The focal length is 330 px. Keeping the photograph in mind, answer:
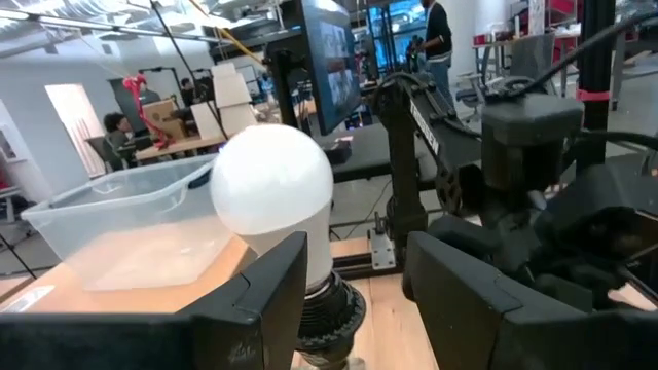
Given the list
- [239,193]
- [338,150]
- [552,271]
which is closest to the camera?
[239,193]

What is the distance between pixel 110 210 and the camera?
29.74 inches

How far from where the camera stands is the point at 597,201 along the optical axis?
18.5cm

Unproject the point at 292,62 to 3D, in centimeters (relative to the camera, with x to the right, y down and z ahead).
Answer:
(-12.5, -40.2, 105.8)

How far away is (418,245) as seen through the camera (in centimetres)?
9.7

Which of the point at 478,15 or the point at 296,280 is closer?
the point at 296,280

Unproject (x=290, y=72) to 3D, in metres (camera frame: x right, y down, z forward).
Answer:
(-0.131, -0.369, 1.057)

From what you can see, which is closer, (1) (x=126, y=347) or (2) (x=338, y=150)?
(1) (x=126, y=347)

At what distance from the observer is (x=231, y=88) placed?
224.3 centimetres

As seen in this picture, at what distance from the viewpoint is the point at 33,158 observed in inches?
177.31

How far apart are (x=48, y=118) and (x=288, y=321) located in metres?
6.198

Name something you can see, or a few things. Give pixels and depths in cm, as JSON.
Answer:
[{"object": "frosted white globe", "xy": [273, 190], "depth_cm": 14.6}, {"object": "dark socket", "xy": [328, 307], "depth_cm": 18.9}]

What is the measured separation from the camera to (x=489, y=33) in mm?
5563

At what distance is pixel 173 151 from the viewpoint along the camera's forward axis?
2262 millimetres

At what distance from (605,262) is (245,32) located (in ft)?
20.375

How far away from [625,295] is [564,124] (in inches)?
20.48

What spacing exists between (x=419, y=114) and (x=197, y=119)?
2.202 m

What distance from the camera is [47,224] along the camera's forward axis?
80.0 centimetres
